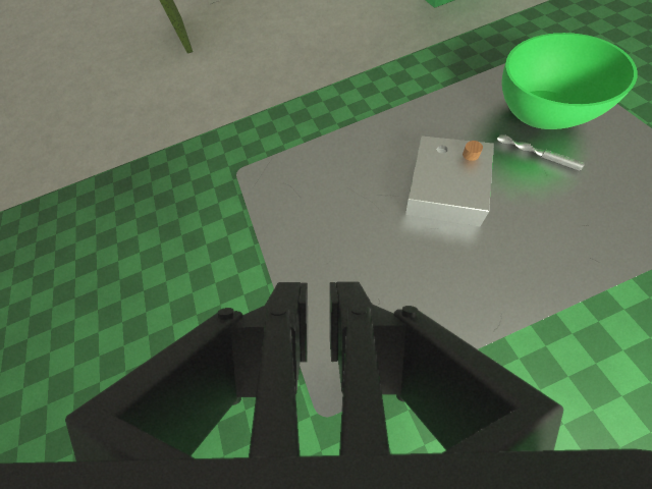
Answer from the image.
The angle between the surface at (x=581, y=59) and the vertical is 19 degrees.
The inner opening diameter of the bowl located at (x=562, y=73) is 0.101 m.
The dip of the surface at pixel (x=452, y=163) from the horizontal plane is 0 degrees.
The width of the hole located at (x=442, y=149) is 0.010 m.
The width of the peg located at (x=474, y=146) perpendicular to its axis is 0.015 m.
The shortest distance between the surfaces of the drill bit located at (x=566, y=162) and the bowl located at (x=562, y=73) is 0.017 m.
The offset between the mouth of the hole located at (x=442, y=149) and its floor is 0.004 m.
